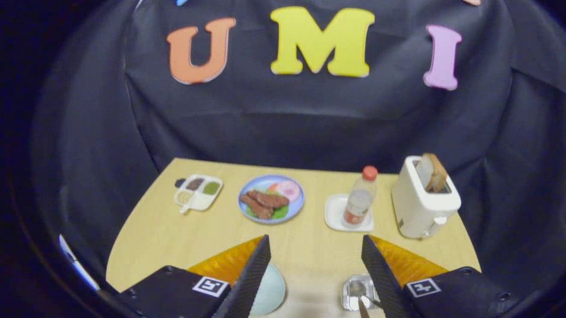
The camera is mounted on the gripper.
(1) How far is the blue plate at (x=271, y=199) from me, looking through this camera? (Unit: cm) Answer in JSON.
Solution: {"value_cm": 56.3}
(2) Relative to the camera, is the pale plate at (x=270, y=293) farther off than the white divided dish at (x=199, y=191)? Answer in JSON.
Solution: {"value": false}
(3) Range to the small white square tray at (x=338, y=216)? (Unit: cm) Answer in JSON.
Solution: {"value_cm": 51.8}
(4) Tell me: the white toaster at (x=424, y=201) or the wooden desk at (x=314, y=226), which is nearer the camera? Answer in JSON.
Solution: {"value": "white toaster"}
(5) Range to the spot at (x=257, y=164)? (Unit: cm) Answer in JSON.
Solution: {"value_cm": 86.8}
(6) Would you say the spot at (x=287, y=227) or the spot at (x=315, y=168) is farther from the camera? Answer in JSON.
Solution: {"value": "spot at (x=315, y=168)"}
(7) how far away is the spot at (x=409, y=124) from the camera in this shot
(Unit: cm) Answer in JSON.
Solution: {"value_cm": 62.1}
